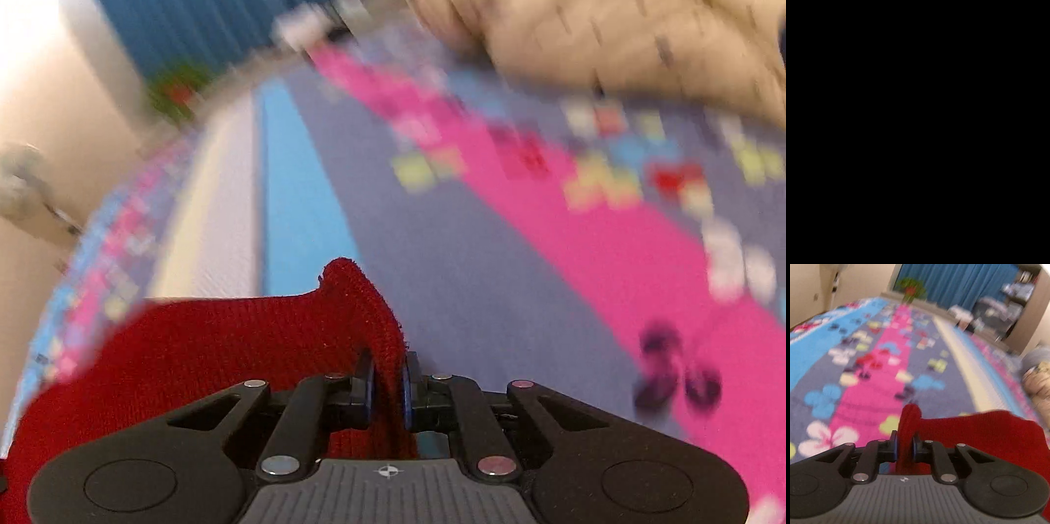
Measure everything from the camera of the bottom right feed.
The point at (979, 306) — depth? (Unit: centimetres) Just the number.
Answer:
189.4
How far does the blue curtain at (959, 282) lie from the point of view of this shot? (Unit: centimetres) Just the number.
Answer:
184.7
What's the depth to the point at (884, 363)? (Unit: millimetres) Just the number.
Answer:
369
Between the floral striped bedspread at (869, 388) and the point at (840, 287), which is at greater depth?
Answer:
point at (840, 287)
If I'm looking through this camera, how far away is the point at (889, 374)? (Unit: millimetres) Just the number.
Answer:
339
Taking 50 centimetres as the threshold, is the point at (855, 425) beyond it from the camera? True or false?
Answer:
false
